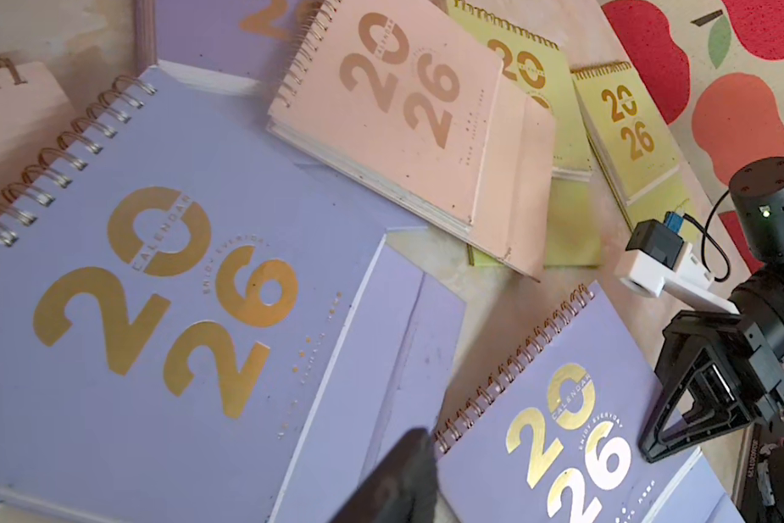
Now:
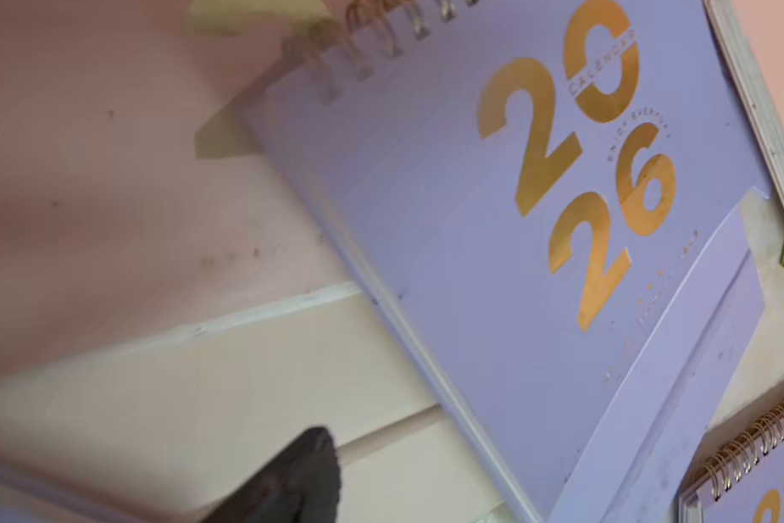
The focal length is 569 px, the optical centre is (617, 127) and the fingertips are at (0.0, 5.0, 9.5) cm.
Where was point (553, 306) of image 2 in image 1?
[191, 417]
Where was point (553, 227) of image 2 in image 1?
[163, 366]
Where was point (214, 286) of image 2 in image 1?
out of view
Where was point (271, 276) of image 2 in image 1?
out of view
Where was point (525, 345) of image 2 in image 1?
[175, 454]
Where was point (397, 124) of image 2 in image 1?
out of view
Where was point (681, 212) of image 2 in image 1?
[311, 288]
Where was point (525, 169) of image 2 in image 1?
[110, 343]
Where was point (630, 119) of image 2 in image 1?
[215, 255]
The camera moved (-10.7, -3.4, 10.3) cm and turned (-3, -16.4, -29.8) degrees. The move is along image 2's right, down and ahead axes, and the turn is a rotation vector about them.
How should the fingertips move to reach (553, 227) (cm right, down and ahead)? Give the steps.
In image 1: (163, 366)
Lens distortion: small
Corrected for the turn = (163, 366) rotated by (3, 16.4, 29.8) degrees = (345, 123)
Shift in x = 345 − 553 = -208 px
Pixels from centre = 345 − 617 = -272 px
Depth = (focal length × move right − pixels from centre × move ahead) / shift = (569 × (-10.7) − (-272) × 10.3) / (-208) = (-6088.3 − (-2801.6)) / (-208) = -3286.7 / (-208) = 15.8 cm
Right of the camera ≈ -1.8 cm
Down from the camera ≈ 2.6 cm
Offset = (right, down, depth) − fingertips = (-1.8, 2.6, 15.8) − (0.0, 5.0, 9.5) = (-1.8, -2.4, 6.3) cm
Between the fingers? no
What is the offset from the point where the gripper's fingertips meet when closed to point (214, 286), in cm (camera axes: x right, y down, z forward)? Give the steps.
In image 1: out of view, so can't triangulate
Depth ≈ 11.9 cm
Right of the camera ≈ -8.4 cm
Down from the camera ≈ 3.1 cm
Offset = (right, down, depth) − fingertips = (-8.4, 3.1, 11.9) − (0.0, 5.0, 9.5) = (-8.4, -1.9, 2.4) cm
Between the fingers? no
